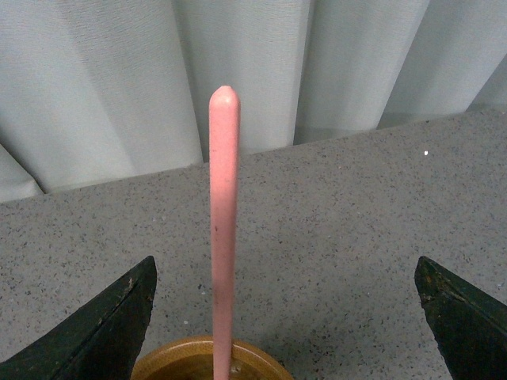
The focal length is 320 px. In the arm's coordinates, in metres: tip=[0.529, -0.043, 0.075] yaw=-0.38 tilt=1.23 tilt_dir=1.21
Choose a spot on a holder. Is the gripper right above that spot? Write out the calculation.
Holder: at (199, 363)
Spot straight below the gripper: (273, 373)
Offset right in the image ≈ -0.031 m
Offset up in the image ≈ -0.019 m, after correcting for the viewing angle (in raw pixels, the point is above the landing spot)
Image right, in the arm's axes = (cos(yaw), sin(yaw)) = (cos(-0.38), sin(-0.38)) = (0.929, -0.371)
Image up, in the arm's axes = (-sin(yaw), cos(yaw)) = (0.371, 0.929)
Move = offset right * image right + offset up * image up = -0.031 * (0.929, -0.371) + (-0.019) * (0.371, 0.929) = (-0.036, -0.006) m
Target = tip + move = (0.529, -0.043) + (-0.036, -0.006) = (0.493, -0.049) m
Length of the move = sqrt((-0.036)^2 + (-0.006)^2) = 0.036 m
Lined up (within 0.02 m)? 0.036 >= 0.02, so no
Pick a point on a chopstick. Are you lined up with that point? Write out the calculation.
Chopstick: at (223, 222)
Spot straight below the gripper: (273, 373)
Offset right in the image ≈ -0.017 m
Offset up in the image ≈ 0.004 m
Image right, in the arm's axes = (cos(yaw), sin(yaw)) = (cos(-0.38), sin(-0.38)) = (0.929, -0.371)
Image up, in the arm's axes = (-sin(yaw), cos(yaw)) = (0.371, 0.929)
Move = offset right * image right + offset up * image up = -0.017 * (0.929, -0.371) + 0.004 * (0.371, 0.929) = (-0.014, 0.010) m
Target = tip + move = (0.529, -0.043) + (-0.014, 0.010) = (0.515, -0.033) m
Length of the move = sqrt((-0.014)^2 + 0.010^2) = 0.017 m
Lined up (within 0.02 m)? 0.017 < 0.02, so yes
